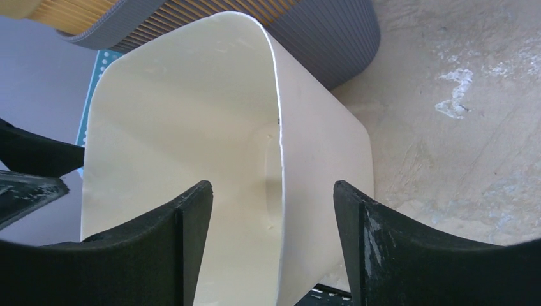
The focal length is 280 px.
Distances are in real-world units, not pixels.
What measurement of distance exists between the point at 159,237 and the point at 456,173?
341mm

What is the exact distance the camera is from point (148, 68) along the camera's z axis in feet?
0.788

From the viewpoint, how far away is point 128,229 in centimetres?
8.3

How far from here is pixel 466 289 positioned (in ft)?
0.169

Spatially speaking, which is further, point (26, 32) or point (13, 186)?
point (26, 32)

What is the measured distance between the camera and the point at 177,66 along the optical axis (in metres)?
0.240

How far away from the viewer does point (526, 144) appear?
28.9 centimetres

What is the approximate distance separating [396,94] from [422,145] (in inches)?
2.98

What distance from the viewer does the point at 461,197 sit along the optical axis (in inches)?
12.41

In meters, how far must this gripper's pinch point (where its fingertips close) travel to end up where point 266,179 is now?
0.303

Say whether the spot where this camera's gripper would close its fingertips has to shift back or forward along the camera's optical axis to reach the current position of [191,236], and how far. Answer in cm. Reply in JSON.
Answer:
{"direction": "back", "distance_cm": 3.8}

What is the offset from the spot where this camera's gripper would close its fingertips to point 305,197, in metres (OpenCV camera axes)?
(0.018, 0.008, 0.008)

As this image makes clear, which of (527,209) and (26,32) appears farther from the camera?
(26,32)

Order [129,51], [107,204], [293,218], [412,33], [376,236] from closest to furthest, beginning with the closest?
[376,236] → [293,218] → [129,51] → [107,204] → [412,33]

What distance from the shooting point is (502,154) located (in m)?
0.299

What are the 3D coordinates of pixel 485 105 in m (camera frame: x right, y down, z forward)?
(0.237, -0.059, 0.310)

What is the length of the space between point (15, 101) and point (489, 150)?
0.863 meters

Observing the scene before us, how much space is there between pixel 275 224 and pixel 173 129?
21.7cm

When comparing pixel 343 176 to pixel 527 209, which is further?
pixel 527 209

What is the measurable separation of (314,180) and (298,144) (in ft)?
0.097

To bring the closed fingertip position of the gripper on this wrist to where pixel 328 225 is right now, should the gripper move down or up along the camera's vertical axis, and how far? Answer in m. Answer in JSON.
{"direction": "down", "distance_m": 0.033}

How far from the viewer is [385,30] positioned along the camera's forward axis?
0.376 meters

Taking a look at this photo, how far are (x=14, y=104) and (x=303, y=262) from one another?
0.750m

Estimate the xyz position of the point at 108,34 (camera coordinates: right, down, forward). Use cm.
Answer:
(-11.7, -8.7, 19.2)

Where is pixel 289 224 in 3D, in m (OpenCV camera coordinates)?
(0.007, 0.034, 0.141)

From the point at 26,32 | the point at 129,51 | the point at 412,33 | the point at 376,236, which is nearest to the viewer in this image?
the point at 376,236

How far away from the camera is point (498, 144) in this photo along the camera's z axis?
30.1 cm
